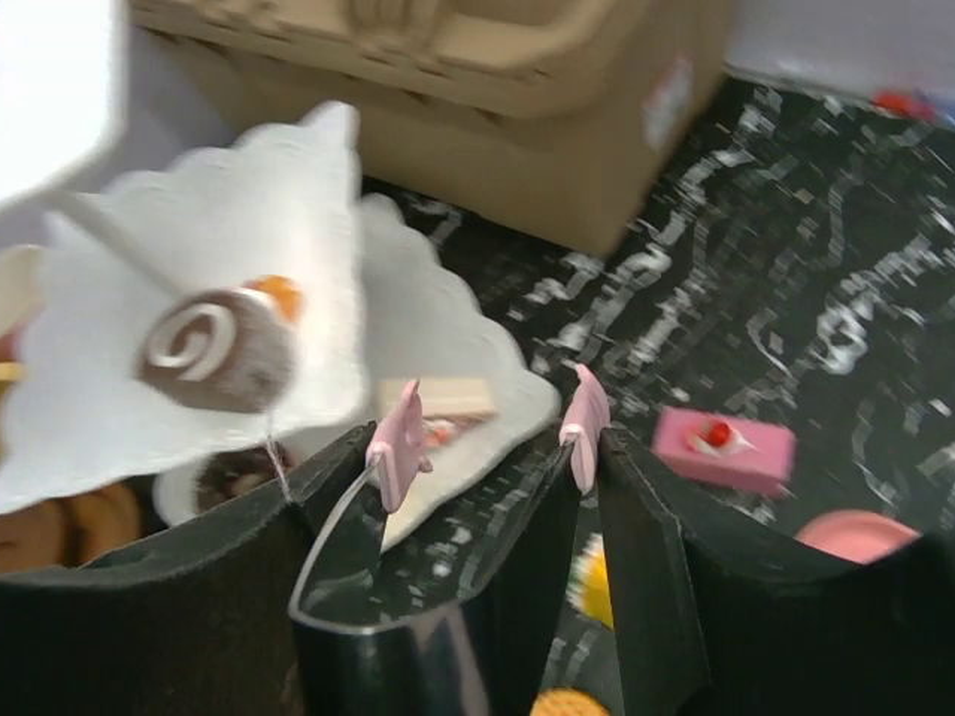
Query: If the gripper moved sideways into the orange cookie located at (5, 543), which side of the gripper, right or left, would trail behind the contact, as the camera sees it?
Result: Right.
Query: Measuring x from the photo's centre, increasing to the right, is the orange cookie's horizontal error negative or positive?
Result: Negative.
